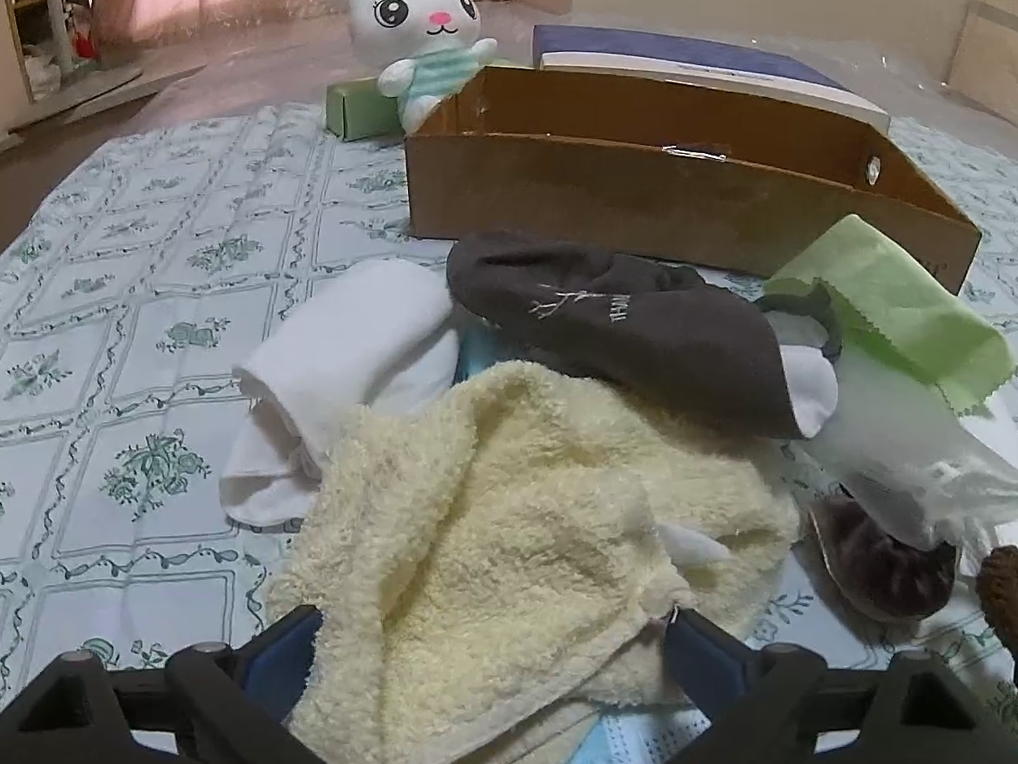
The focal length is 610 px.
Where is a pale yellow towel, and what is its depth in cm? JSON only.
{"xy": [482, 564], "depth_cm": 14.6}
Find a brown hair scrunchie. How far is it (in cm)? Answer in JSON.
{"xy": [1007, 575], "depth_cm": 12.9}
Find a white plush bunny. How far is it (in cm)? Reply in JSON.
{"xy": [414, 27], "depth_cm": 39.1}
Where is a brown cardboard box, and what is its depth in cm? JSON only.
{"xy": [668, 170], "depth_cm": 27.6}
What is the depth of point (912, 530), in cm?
15.2
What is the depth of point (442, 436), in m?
0.15
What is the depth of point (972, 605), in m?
0.17
